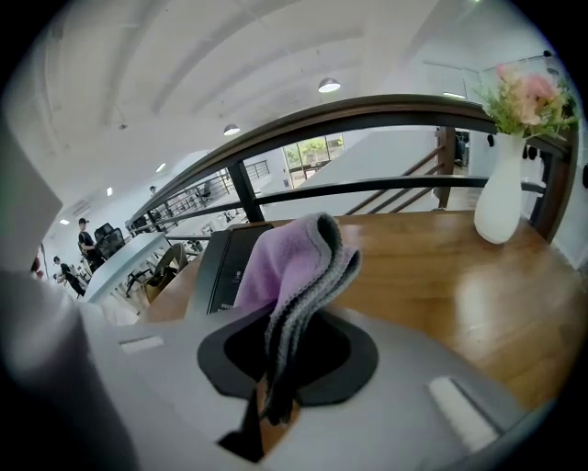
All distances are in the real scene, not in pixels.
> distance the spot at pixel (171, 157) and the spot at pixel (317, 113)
~6.59 meters
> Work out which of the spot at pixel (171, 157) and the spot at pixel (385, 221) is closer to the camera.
the spot at pixel (385, 221)
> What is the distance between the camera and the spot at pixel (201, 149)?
~4.79 meters
